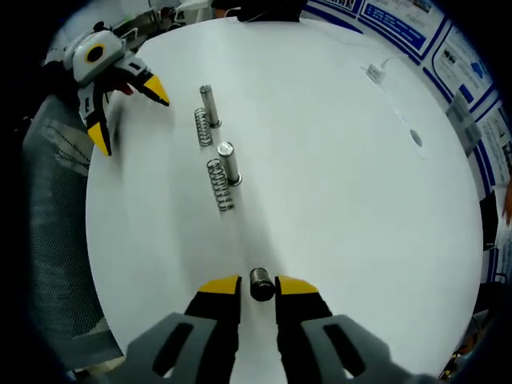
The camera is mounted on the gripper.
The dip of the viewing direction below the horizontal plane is 73°.
